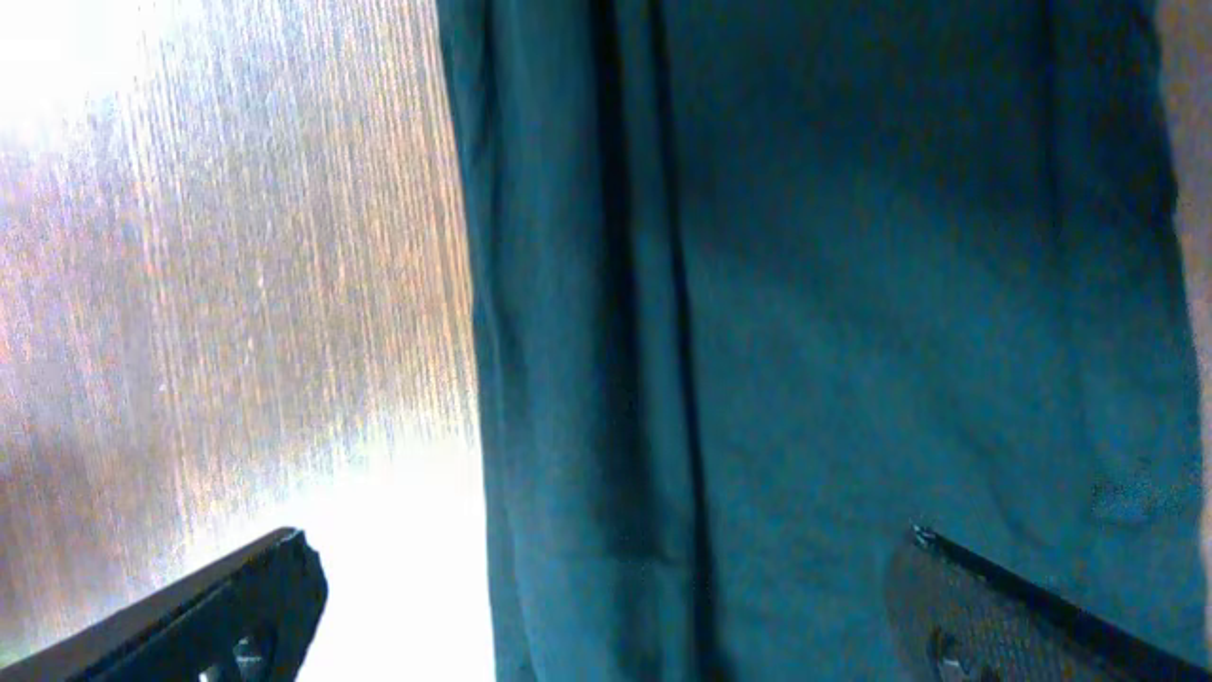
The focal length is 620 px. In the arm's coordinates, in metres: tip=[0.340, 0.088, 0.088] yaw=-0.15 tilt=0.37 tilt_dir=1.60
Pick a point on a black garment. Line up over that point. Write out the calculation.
Black garment: at (836, 332)
Where the gripper would land: (623, 434)
Error right in the picture: about 0.064 m
Error up in the picture: about 0.032 m
Picture right, in the arm's axes = (cos(yaw), sin(yaw)) = (cos(-0.15), sin(-0.15)) = (0.989, -0.149)
Picture up, in the arm's axes = (-sin(yaw), cos(yaw)) = (0.149, 0.989)
Move = error right * picture right + error up * picture up = 0.064 * (0.989, -0.149) + 0.032 * (0.149, 0.989) = (0.068, 0.022) m
New position = tip + move = (0.340, 0.088) + (0.068, 0.022) = (0.408, 0.110) m
Distance to move = sqrt(0.068^2 + 0.022^2) = 0.071 m
Lined up before moving (within 0.02 m)? 0.071 >= 0.02, so no
